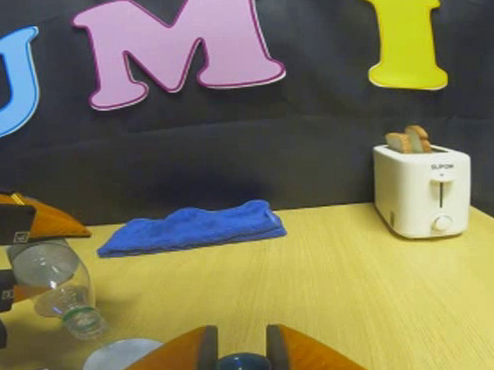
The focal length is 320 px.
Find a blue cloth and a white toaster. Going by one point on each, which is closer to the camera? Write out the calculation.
Blue cloth: pixel (191, 228), depth ≈ 63.2 cm
White toaster: pixel (422, 180), depth ≈ 41.6 cm
Compare the depths: 41.6 < 63.2
Answer: white toaster
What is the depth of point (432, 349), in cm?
24.6
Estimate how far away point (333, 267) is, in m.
0.45
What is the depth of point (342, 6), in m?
0.48
